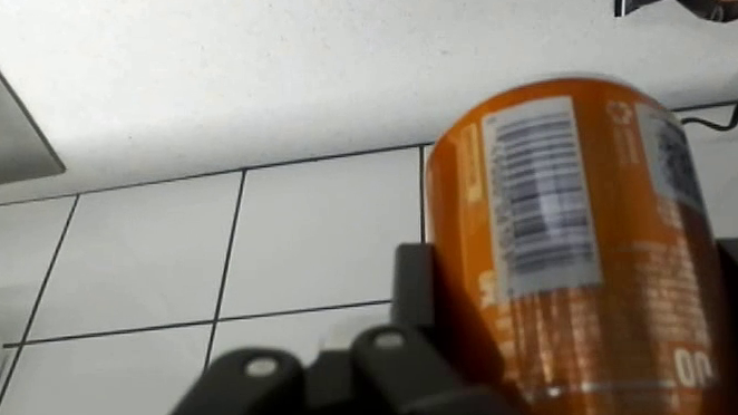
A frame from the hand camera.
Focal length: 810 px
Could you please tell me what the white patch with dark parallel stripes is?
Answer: A barcode
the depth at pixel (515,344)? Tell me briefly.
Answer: Depth: 132 millimetres.
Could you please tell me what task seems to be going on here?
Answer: Handling an orange can
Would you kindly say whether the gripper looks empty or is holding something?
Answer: The gripper appears to be holding something.
